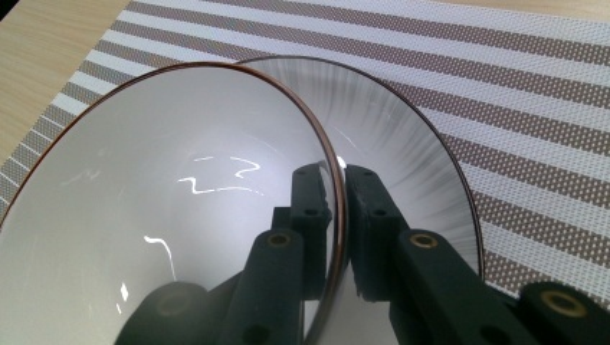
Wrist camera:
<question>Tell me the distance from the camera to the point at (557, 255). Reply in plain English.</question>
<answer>The estimated depth of the point at (557, 255) from the camera is 12.0cm.</answer>
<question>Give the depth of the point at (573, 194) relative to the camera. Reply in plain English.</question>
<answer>From the lens, the point at (573, 194) is about 12.6cm away.</answer>
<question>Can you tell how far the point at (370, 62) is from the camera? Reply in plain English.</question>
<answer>The range from the camera to the point at (370, 62) is 17.9cm.</answer>
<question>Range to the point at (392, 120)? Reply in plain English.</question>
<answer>The distance from the camera to the point at (392, 120) is 13.2cm.</answer>
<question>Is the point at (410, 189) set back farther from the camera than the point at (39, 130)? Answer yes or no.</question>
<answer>No</answer>
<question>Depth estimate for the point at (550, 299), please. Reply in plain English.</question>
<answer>The distance between the lens and the point at (550, 299) is 5.3cm.</answer>
